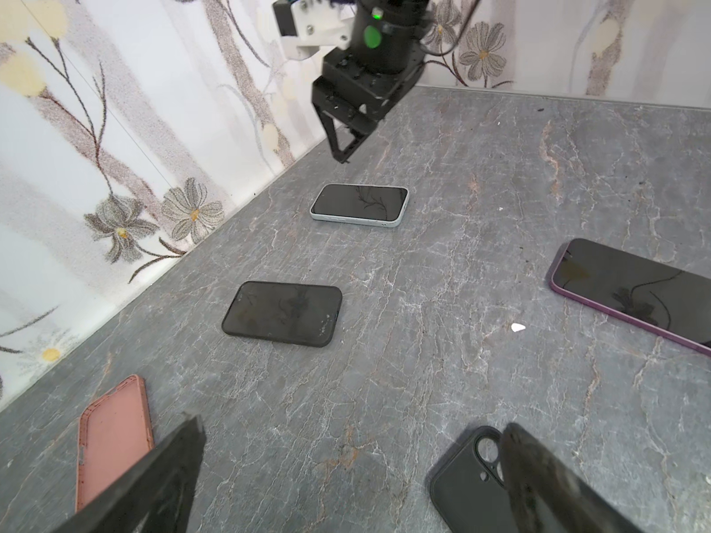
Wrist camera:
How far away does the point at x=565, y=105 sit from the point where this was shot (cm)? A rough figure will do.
50 centimeters.
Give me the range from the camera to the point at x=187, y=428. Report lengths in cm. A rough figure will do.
9 centimeters.
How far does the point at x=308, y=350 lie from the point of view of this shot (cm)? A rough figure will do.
34 centimeters.
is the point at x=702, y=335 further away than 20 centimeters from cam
Yes.
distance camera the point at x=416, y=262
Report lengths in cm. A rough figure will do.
38 centimeters.
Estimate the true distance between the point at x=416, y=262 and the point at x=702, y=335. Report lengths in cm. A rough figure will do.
25 centimeters.
